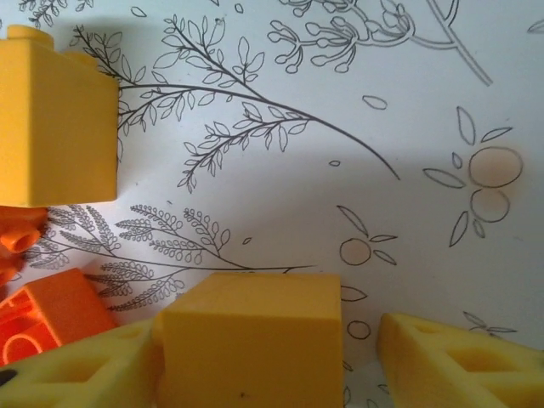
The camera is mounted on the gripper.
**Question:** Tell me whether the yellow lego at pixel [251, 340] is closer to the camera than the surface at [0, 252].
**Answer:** Yes

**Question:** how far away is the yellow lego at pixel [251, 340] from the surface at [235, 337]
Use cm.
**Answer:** About 0.3 cm

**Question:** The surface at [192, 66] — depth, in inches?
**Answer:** About 3.9 in

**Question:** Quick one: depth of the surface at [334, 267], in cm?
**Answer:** About 9.5 cm

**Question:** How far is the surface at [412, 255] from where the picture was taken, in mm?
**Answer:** About 91 mm

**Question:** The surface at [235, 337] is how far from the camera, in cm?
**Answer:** About 6.8 cm

